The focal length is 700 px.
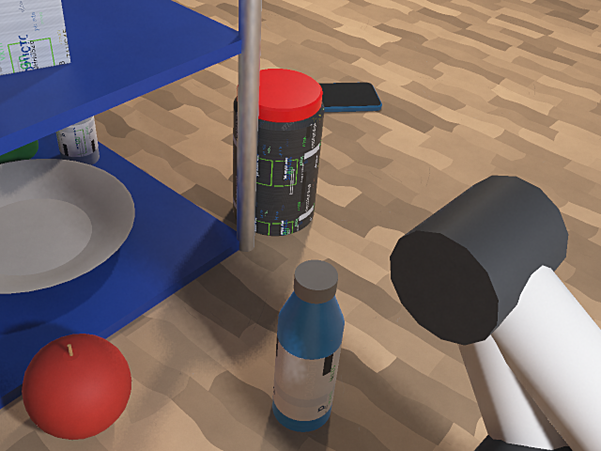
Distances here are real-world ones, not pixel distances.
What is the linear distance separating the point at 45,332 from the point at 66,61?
0.233 meters

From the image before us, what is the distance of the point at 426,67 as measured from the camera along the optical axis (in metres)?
1.059

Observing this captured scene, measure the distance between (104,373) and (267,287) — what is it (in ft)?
0.679

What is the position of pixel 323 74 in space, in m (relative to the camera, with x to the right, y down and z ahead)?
(0.034, -0.220, 1.018)

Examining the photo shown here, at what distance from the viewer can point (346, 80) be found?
1.009 meters

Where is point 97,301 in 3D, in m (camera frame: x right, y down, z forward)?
(-0.183, 0.068, 0.632)

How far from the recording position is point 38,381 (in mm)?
499

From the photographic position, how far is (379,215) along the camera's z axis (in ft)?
2.537

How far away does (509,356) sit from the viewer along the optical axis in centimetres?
31.1

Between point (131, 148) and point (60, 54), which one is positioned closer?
point (60, 54)

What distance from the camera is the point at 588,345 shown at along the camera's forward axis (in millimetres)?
300

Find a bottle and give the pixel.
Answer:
(308,349)

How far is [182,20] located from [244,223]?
0.664ft

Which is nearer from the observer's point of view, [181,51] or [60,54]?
[60,54]

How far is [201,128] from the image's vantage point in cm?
88.6

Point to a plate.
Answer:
[25, 225]

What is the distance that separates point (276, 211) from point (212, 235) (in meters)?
0.070

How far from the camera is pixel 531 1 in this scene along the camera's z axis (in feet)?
4.245

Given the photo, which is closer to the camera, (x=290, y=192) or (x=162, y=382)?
(x=162, y=382)

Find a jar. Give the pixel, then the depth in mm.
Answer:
[285, 150], 659 mm
